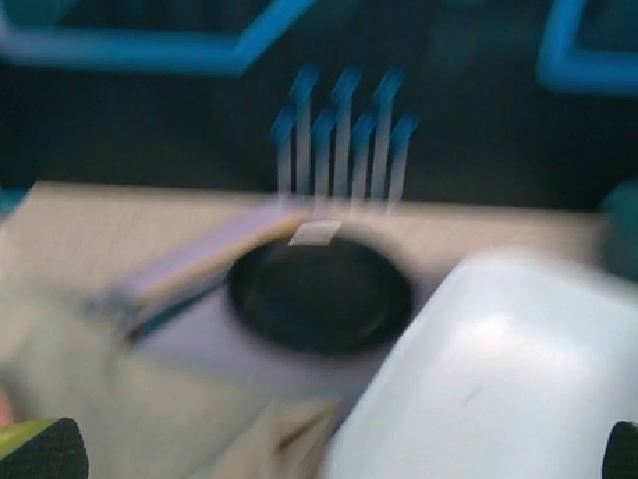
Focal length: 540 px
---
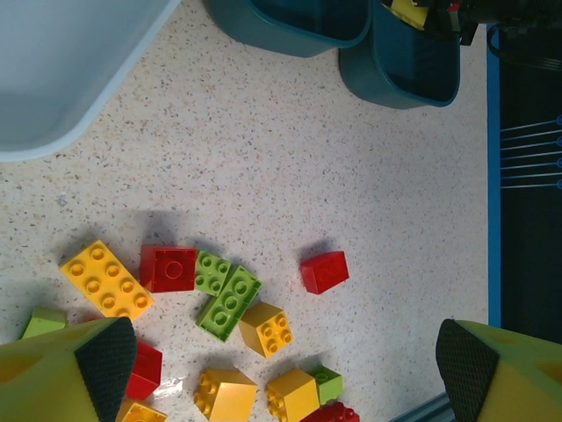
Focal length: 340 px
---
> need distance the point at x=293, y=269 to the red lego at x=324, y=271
Straight line: 3.2 centimeters.
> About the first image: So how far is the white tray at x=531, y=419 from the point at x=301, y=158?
It's about 31.1 centimeters.
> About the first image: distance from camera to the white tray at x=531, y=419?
Its depth is about 34.9 centimeters.
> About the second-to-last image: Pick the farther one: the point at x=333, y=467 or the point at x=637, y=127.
The point at x=637, y=127, I'd say.
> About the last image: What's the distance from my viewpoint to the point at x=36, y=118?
23.5 centimeters from the camera.
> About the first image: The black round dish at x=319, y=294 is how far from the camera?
About 42.7 centimeters from the camera.
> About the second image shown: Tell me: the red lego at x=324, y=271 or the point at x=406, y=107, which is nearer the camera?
the red lego at x=324, y=271
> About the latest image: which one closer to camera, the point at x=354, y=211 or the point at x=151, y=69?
Closer: the point at x=151, y=69
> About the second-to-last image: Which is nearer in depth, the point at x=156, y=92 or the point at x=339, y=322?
The point at x=339, y=322, by the look of it.
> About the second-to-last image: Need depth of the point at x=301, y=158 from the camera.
Around 53.1 centimeters.
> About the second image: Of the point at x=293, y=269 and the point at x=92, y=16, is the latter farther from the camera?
No
